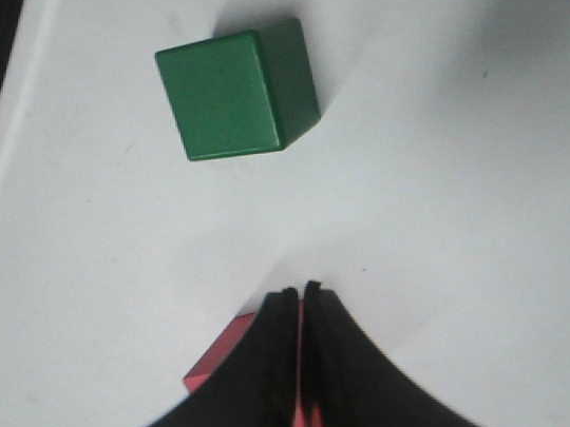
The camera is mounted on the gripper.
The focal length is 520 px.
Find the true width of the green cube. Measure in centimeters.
6.6 cm
